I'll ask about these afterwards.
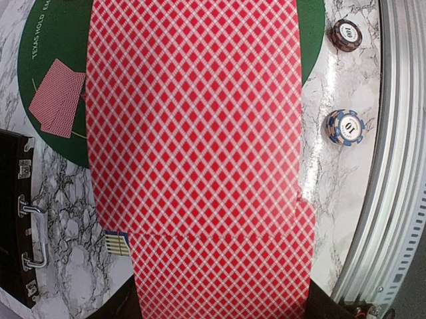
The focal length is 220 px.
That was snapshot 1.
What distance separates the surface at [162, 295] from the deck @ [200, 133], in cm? around 5.8 cm
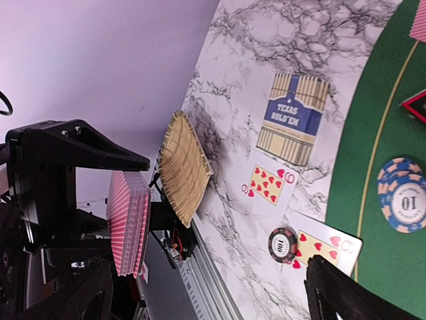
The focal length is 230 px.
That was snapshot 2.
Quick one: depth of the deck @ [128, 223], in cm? around 11.9 cm
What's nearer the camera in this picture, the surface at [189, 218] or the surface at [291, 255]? the surface at [291, 255]
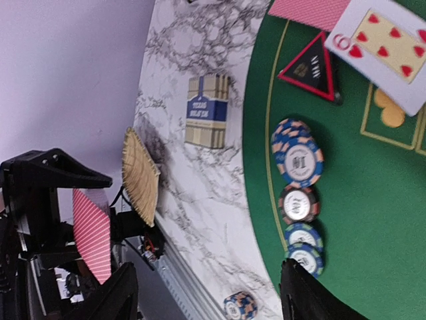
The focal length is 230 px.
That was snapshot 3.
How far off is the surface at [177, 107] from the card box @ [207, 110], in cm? around 11.9 cm
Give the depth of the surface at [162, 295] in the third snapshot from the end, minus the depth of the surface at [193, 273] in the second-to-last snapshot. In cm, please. -33.7 cm
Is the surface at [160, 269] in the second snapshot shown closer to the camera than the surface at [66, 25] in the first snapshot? no
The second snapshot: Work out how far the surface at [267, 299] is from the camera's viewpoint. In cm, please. around 23.7 cm
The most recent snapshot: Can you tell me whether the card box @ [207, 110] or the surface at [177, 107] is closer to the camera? the card box @ [207, 110]
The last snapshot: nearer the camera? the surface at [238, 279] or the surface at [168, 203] the surface at [238, 279]
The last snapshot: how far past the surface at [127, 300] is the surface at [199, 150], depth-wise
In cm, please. around 24.7 cm
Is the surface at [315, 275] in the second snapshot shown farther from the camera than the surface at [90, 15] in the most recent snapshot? no
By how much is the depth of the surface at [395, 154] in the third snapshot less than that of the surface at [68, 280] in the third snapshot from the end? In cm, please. 14.0 cm
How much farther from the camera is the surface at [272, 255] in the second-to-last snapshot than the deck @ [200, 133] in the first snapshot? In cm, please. 17.7 cm
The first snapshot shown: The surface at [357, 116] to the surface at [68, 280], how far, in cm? around 45.0 cm
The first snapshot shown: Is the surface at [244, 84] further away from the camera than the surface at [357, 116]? no
